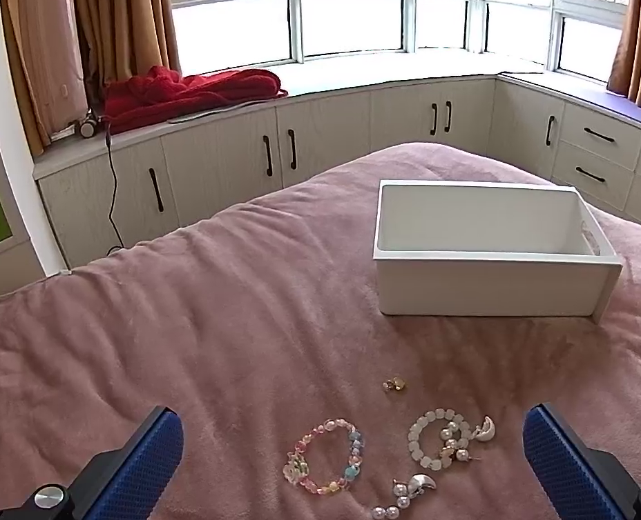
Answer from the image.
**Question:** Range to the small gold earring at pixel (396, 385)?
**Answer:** 41.7 centimeters

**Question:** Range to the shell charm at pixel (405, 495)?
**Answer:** 31.9 centimeters

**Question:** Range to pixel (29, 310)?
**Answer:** 55.6 centimeters

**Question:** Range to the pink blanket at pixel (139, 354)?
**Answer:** 48.2 centimeters

